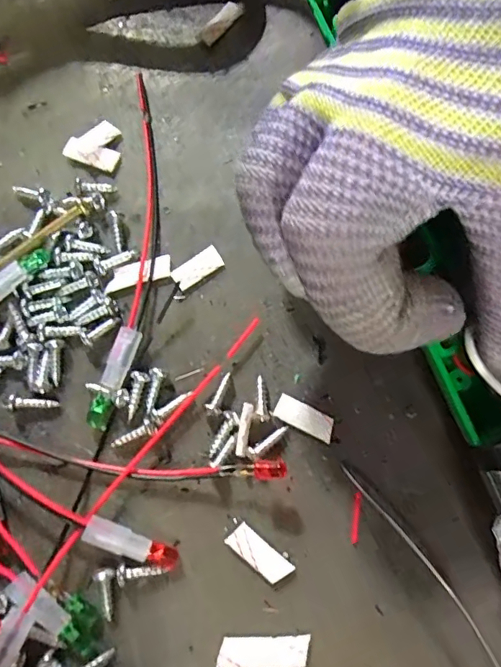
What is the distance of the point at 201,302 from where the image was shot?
0.532 ft

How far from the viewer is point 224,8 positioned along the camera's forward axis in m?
0.185

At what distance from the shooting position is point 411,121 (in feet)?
0.308

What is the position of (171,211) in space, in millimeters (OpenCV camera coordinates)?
(-27, -41, 170)

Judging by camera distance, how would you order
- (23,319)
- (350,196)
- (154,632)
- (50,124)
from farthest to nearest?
(50,124) → (23,319) → (154,632) → (350,196)

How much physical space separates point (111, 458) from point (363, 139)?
0.369 ft

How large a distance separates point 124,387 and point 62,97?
0.354ft

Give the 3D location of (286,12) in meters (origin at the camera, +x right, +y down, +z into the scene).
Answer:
(0.013, -0.118, 0.182)

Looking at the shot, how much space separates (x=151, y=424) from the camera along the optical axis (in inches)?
5.86

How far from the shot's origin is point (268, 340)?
0.516 feet

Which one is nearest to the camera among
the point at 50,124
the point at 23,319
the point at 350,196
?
the point at 350,196

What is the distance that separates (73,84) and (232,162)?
65 mm

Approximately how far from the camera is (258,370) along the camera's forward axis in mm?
155

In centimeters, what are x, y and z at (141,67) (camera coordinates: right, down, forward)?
(-3.9, -9.6, 18.2)

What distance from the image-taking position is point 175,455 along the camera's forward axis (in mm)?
151

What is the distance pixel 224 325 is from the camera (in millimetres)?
160

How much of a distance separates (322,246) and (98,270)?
0.090 metres

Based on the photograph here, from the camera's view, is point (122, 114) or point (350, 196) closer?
point (350, 196)

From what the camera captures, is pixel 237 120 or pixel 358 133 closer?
pixel 358 133

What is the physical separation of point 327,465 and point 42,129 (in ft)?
0.492

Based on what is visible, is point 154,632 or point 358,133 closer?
point 358,133

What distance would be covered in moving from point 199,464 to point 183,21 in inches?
6.35

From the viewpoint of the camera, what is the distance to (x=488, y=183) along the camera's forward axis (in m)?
0.093
